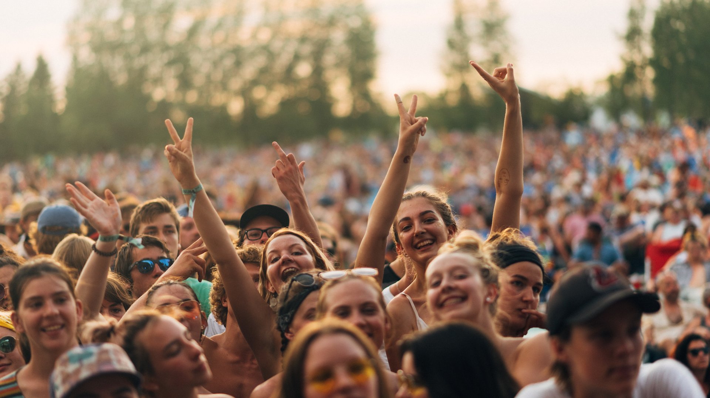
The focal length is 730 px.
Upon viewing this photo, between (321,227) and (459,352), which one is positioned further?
(321,227)

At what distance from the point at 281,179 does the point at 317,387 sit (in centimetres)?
236

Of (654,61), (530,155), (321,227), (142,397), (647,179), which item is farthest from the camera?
(530,155)

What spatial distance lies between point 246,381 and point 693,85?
10.2 metres

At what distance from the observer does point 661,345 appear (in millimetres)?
7188

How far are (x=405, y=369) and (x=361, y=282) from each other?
2.48 ft

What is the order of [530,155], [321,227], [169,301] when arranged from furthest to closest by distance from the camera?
[530,155]
[321,227]
[169,301]

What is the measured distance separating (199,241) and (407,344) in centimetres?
224

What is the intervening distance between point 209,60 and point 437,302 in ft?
221

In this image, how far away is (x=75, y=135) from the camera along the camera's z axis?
2127 inches

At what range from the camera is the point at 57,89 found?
51000 millimetres

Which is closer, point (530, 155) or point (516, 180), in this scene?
point (516, 180)

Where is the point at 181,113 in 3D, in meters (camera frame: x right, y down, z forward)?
(-15.13, -7.43, 63.28)

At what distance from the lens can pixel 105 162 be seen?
39.6m

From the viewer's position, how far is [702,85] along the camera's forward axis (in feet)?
37.0

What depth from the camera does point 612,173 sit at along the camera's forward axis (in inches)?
710

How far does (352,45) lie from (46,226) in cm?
6606

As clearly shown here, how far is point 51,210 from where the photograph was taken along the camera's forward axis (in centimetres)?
577

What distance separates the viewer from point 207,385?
3.71 m

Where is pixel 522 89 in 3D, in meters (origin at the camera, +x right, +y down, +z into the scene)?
(7.86, -5.16, 34.19)

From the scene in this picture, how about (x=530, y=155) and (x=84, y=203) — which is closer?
(x=84, y=203)

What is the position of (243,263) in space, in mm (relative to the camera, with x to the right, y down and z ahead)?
(-647, 374, 4227)

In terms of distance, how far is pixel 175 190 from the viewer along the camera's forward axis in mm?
17422
